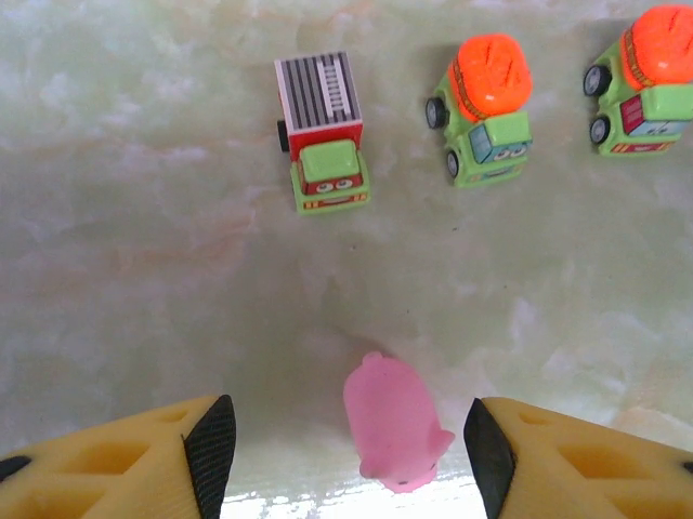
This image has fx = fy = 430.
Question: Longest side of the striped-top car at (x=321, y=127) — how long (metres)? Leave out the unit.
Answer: 0.056

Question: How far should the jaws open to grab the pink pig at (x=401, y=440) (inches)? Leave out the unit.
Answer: 1.2

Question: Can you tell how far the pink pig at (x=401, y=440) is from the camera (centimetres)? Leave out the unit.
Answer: 13.8

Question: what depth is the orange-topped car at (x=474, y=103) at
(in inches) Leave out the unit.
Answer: 6.0

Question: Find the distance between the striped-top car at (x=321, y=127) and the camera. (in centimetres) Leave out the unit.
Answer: 14.3

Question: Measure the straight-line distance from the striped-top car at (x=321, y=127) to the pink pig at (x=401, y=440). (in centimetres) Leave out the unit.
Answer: 10.7

